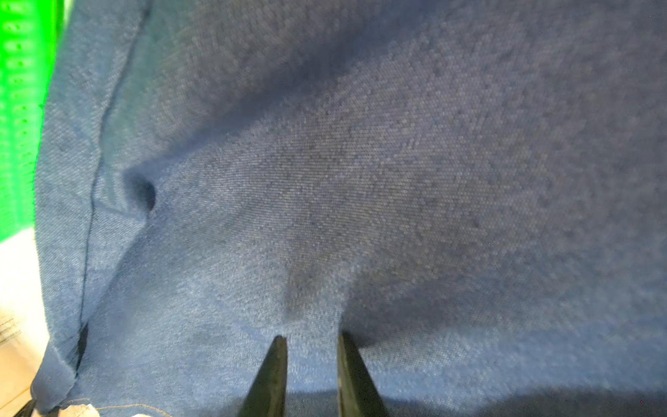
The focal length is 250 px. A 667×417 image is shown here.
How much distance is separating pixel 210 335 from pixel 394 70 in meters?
0.137

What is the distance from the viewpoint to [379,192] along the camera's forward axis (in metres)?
0.078

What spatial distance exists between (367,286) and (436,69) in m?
0.063

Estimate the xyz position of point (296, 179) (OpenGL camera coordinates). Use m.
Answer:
(-0.013, 0.009, -0.084)

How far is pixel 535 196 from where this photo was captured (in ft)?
0.226

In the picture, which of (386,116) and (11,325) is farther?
(11,325)

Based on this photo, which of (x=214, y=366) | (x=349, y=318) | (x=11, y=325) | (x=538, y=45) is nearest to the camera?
(x=538, y=45)

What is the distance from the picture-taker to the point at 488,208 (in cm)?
7.3

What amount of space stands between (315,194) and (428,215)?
0.035 meters

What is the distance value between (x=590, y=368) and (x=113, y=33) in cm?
16.0

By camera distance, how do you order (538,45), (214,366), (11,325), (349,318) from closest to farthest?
1. (538,45)
2. (349,318)
3. (214,366)
4. (11,325)

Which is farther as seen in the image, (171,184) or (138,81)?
(171,184)

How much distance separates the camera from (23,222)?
138 millimetres

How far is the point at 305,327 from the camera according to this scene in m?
0.101

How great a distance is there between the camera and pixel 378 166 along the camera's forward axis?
0.075 meters

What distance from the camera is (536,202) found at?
6.9 cm

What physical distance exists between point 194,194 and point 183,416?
0.166 m

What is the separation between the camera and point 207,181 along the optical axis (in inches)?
3.61

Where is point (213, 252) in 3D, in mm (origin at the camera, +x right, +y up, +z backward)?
(-51, -18, -104)

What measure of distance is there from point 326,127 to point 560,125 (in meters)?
0.055

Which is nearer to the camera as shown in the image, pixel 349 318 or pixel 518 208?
pixel 518 208

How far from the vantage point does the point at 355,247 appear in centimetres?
8.6

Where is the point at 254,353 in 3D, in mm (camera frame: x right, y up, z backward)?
(-38, -64, -118)
